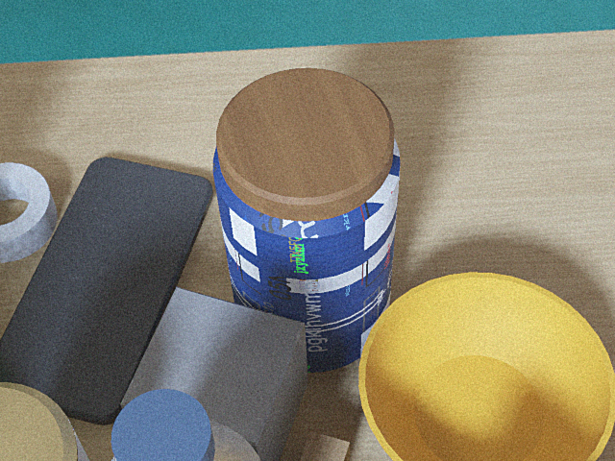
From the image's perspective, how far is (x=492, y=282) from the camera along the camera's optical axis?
501 mm

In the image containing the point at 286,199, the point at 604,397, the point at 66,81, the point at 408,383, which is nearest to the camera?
the point at 286,199

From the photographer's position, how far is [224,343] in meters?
0.456

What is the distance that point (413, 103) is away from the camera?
61.5 cm

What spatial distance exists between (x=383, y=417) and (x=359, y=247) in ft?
0.310

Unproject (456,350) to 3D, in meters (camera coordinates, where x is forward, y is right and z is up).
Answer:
(0.513, 0.074, -0.059)

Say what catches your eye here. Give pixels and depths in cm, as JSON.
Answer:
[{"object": "cube", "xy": [230, 366], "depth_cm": 44.9}, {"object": "jar", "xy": [310, 206], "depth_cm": 40.1}]

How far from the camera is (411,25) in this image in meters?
1.896

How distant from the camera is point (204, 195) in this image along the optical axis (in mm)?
569

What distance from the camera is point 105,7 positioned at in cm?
194.4

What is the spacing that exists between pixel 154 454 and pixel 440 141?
0.335m

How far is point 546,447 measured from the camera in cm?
48.2

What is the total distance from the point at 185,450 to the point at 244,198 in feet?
0.425

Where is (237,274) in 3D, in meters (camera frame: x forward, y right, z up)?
(0.466, -0.031, -0.020)

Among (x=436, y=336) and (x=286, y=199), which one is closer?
(x=286, y=199)

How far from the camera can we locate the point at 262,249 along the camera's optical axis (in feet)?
1.403

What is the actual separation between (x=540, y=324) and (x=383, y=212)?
123mm

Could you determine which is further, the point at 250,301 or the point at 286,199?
the point at 250,301
